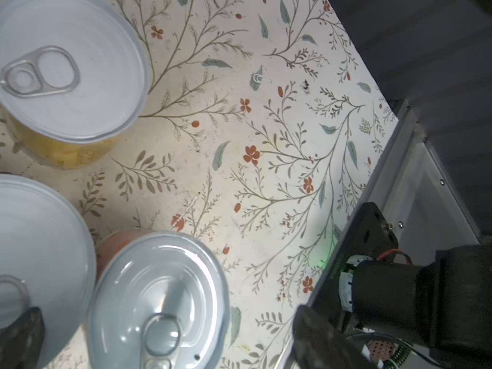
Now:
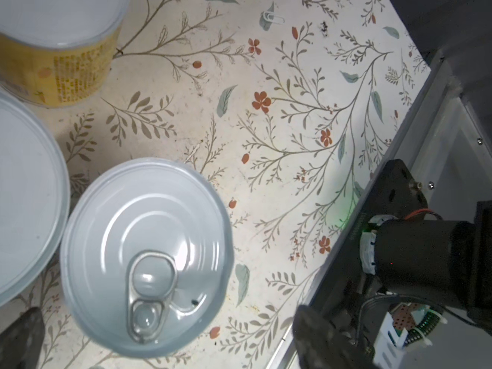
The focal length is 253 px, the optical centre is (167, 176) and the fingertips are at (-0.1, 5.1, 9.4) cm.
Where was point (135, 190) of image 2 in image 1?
[147, 261]
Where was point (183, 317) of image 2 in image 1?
out of view
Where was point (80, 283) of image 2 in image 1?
[101, 347]
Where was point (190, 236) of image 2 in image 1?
[192, 297]
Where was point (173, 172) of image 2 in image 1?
[178, 241]
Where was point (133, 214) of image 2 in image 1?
[145, 282]
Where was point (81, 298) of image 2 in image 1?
[101, 361]
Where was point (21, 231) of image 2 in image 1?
[54, 303]
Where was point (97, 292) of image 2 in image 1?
[115, 354]
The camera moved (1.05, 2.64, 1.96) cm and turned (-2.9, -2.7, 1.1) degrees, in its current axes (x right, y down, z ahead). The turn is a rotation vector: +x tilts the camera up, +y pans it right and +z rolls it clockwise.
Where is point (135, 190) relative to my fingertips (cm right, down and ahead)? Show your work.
Match in image 1: (147, 261)
Lens distortion: small, but non-square pixels can throw off triangulation
Depth: about 10.5 cm
Right of the camera = (x - centre x) * depth / focal length = (135 - 167) * 10.5 / 253 = -1.3 cm
Down from the camera = (y - centre y) * depth / focal length = (190 - 176) * 10.5 / 253 = 0.6 cm
From the fingertips = (right, down, depth) - fingertips = (-1.3, 0.6, 10.5) - (-0.1, 5.1, 9.4) = (-1.2, -4.5, 1.1) cm
Between the fingers? no
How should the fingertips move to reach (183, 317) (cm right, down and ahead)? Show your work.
Match in image 1: out of view, so can't triangulate
Depth: about 10.7 cm
Right of the camera: about 0.7 cm
Down from the camera: about 5.6 cm
From the fingertips = (right, down, depth) - fingertips = (0.7, 5.6, 10.7) - (-0.1, 5.1, 9.4) = (0.8, 0.5, 1.3) cm
Between the fingers? maybe
